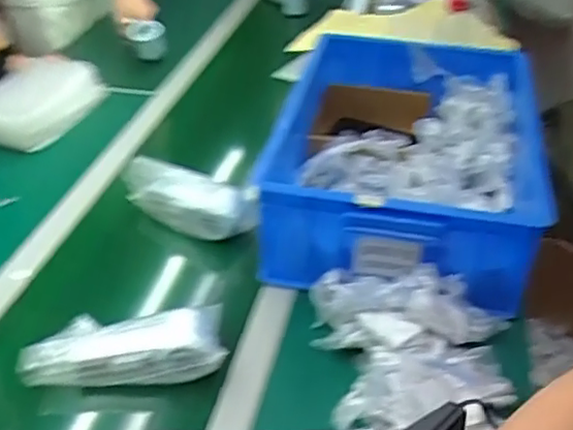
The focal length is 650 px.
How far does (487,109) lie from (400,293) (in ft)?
1.275

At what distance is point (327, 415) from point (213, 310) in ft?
0.587

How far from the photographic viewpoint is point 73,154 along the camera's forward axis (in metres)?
1.206

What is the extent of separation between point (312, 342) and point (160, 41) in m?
0.815

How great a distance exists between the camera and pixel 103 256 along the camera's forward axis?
1015 mm

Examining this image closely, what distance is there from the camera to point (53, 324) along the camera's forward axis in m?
1.022

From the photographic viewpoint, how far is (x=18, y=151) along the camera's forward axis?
1137 millimetres

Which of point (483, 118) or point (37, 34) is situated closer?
point (483, 118)

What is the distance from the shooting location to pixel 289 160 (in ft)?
3.099

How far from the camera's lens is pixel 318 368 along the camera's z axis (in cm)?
73.3

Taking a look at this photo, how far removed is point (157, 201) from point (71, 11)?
2.574 feet

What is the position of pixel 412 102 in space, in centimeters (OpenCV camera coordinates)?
(22.8, -20.2, 115.9)

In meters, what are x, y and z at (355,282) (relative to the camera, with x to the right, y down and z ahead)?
(0.085, 0.083, 0.791)

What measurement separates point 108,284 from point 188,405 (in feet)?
1.108

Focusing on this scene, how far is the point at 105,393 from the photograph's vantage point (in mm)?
741

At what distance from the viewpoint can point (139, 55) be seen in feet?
4.364

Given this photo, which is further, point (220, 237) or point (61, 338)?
point (220, 237)

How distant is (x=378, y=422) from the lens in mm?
652

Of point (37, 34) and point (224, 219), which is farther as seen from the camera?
point (37, 34)

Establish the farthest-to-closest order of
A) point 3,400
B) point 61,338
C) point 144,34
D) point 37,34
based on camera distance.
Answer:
point 37,34 > point 144,34 > point 3,400 > point 61,338

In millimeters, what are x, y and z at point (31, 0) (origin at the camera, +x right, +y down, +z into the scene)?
(-570, -480, 1483)

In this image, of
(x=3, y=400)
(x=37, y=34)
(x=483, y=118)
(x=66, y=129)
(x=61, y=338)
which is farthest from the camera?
(x=37, y=34)

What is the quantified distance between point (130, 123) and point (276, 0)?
0.483m
